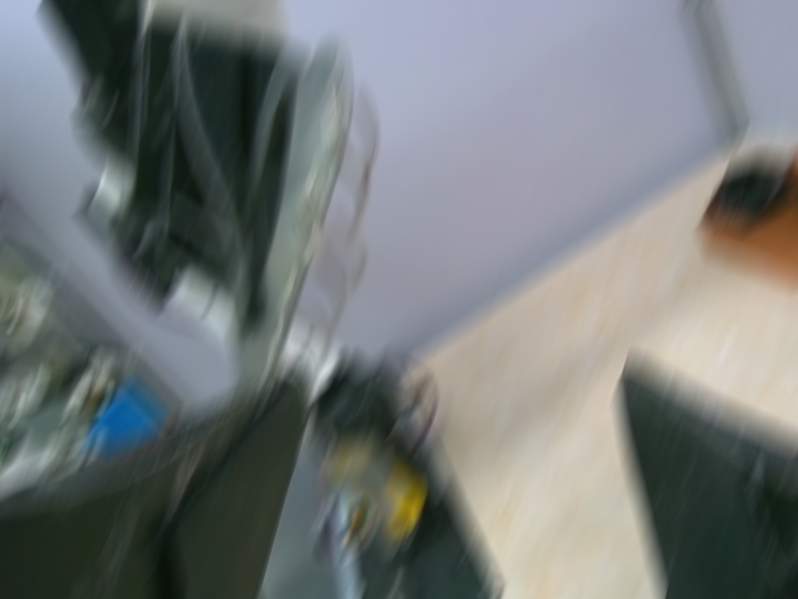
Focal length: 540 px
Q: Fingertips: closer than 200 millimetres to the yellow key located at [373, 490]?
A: No
